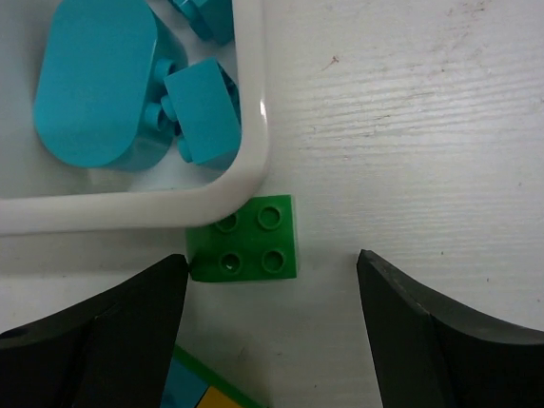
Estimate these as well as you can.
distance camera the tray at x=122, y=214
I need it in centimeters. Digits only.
7.0
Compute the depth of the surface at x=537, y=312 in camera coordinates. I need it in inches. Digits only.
5.8
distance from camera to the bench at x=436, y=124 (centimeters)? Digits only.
15.0
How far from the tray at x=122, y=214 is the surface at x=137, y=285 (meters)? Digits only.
0.043
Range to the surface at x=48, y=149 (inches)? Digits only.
5.4
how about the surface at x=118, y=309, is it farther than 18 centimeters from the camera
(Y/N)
N.
